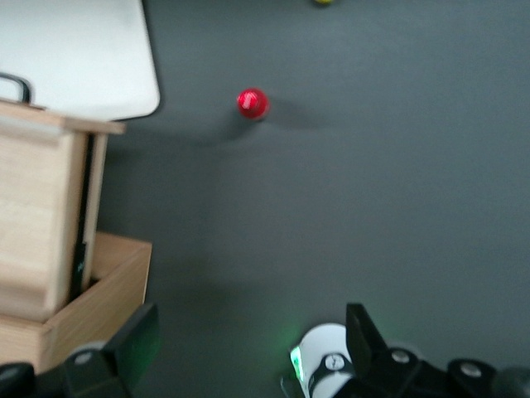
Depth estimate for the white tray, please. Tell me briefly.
Looks like 62.8 centimeters.
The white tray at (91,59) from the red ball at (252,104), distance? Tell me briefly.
Straight line: 37.6 centimeters.
